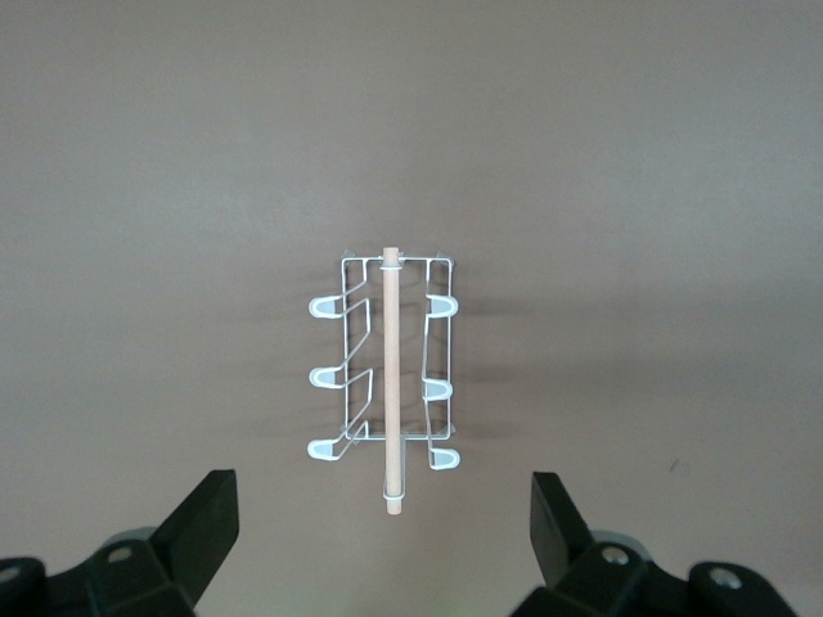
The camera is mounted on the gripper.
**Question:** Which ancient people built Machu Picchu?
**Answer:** The Inca built Machu Picchu.

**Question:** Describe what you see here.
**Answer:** A white wire rack with a light wooden rod held upright in it is seen against a plain greyish surface, with two black gripper fingers at the bottom of the view.

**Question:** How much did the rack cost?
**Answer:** The photo doesn't show what the rack cost, so I can't tell.

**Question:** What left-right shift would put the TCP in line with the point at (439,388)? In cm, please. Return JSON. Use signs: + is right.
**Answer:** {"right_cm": 3.2}

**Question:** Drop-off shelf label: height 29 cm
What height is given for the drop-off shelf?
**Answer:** The drop-off shelf's height is given as 29 cm.

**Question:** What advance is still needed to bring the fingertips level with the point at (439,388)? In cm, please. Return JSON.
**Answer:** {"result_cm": 30.4}

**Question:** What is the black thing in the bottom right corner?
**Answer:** It is one of the gripper's fingers.

